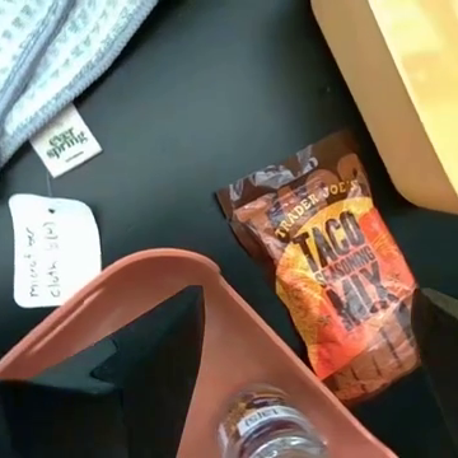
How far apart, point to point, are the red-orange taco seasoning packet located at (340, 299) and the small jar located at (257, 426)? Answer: 7.0 centimetres
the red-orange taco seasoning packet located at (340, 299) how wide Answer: 6.5 centimetres
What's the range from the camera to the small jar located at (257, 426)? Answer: 17.0 centimetres
